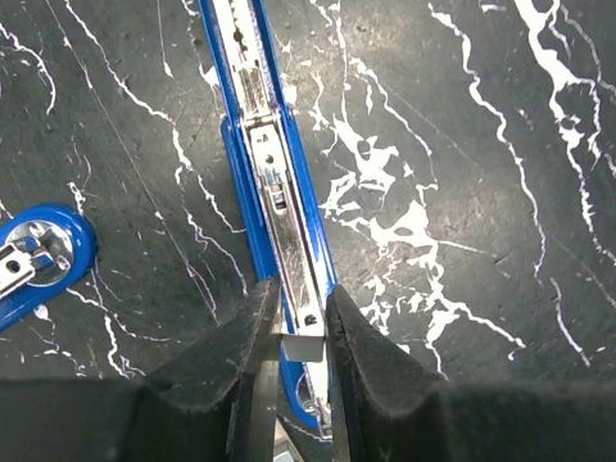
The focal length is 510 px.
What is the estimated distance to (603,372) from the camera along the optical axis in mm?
263

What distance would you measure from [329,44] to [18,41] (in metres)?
0.131

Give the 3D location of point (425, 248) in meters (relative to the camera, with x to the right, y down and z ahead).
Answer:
(0.056, 0.008, 0.241)

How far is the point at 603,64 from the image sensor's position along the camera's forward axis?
236mm

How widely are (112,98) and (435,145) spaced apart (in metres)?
0.146

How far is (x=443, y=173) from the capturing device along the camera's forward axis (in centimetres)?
23.6

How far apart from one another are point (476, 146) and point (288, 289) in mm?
111

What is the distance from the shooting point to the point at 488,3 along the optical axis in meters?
0.226

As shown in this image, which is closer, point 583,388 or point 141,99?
point 583,388

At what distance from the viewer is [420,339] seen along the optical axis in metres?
0.248

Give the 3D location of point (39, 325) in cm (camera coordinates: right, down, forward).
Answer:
(-12.2, 4.3, 22.7)

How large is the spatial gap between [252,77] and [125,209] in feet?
0.270

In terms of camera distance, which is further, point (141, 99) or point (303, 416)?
point (303, 416)

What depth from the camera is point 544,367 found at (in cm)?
25.8

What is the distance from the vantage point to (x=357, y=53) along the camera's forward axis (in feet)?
0.733

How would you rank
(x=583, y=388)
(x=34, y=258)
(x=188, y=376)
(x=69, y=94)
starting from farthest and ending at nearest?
(x=69, y=94) → (x=34, y=258) → (x=188, y=376) → (x=583, y=388)

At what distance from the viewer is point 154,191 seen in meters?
0.223

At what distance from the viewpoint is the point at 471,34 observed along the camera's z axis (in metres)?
0.227

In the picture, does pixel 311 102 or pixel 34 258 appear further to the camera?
pixel 311 102

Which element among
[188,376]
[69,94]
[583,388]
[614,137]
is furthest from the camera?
[614,137]

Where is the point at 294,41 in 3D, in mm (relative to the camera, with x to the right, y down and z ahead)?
(-6, -83, 220)

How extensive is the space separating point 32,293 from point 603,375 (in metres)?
0.284

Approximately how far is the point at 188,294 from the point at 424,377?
17.1 centimetres
